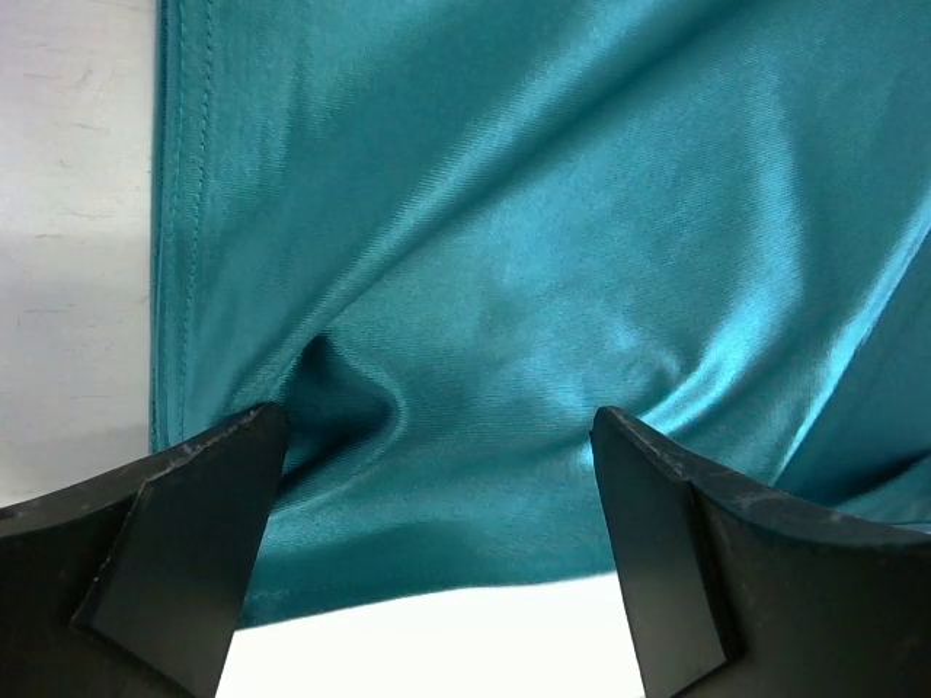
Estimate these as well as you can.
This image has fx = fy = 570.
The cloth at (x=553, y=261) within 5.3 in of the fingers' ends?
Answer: yes
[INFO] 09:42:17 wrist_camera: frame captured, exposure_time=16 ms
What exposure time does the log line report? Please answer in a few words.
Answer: 16 ms
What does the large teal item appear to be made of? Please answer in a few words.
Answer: Woven or knitted fabric
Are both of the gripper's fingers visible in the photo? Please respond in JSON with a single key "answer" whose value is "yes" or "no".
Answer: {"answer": "yes"}
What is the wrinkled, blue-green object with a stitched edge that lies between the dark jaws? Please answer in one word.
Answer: Cloth
